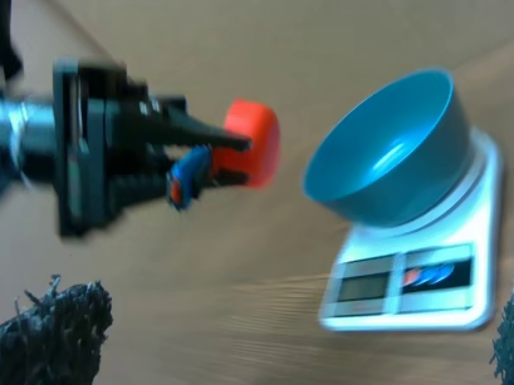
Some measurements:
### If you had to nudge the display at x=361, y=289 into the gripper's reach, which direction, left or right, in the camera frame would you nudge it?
left

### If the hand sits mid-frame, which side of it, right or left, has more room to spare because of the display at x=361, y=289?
left

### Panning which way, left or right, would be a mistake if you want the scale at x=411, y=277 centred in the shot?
left

